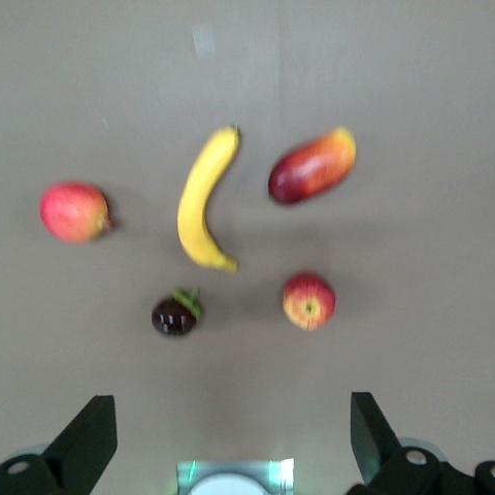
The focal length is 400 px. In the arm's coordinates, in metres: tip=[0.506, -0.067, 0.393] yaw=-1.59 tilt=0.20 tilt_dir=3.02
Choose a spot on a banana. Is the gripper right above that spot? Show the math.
Banana: pixel (220, 150)
Where the gripper would land: (259, 215)
Error right in the image ≈ -0.045 m
Error up in the image ≈ 0.088 m
Image right, in the arm's axes = (cos(yaw), sin(yaw)) = (cos(-1.59), sin(-1.59)) = (-0.019, -1.000)
Image up, in the arm's axes = (-sin(yaw), cos(yaw)) = (1.000, -0.019)
Move = error right × image right + error up × image up = -0.045 × (-0.019, -1.000) + 0.088 × (1.000, -0.019) = (0.089, 0.043) m
Goal = tip + move = (0.506, -0.067) + (0.089, 0.043) = (0.595, -0.024) m
Distance to move = √(0.089² + 0.043²) = 0.099 m
Lined up (within 0.02 m)? 0.099 ≥ 0.02, so no
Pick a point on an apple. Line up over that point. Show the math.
Apple: pixel (309, 296)
Where the gripper would land: (259, 215)
Error right in the image ≈ 0.066 m
Error up in the image ≈ -0.096 m
Image right, in the arm's axes = (cos(yaw), sin(yaw)) = (cos(-1.59), sin(-1.59)) = (-0.019, -1.000)
Image up, in the arm's axes = (-sin(yaw), cos(yaw)) = (1.000, -0.019)
Move = error right × image right + error up × image up = 0.066 × (-0.019, -1.000) + (-0.096) × (1.000, -0.019) = (-0.097, -0.064) m
Goal = tip + move = (0.506, -0.067) + (-0.097, -0.064) = (0.409, -0.131) m
Distance to move = √((-0.097)² + (-0.064)²) = 0.116 m
Lined up to begin with (within 0.02 m)? 0.116 ≥ 0.02, so no
